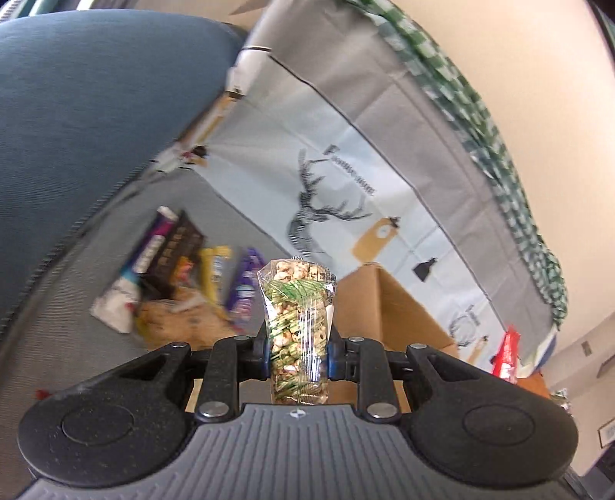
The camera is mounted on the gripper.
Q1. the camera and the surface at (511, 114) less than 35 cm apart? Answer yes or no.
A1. No.

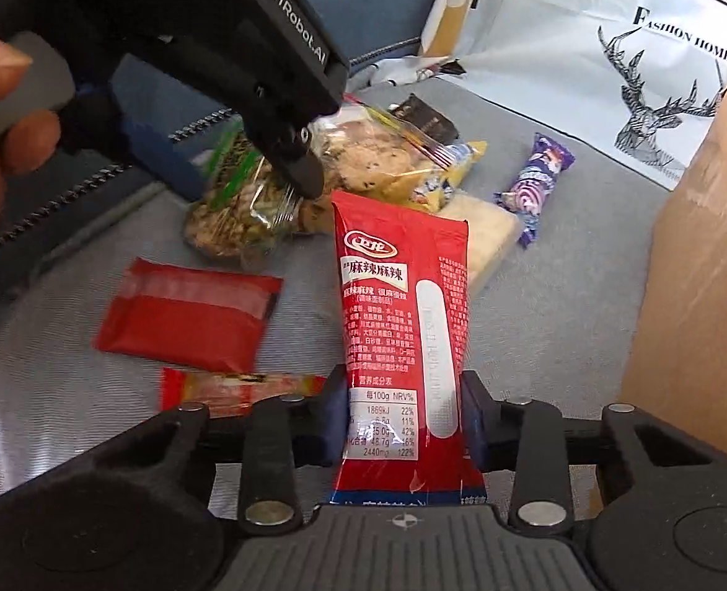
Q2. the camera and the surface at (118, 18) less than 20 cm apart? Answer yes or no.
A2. Yes.

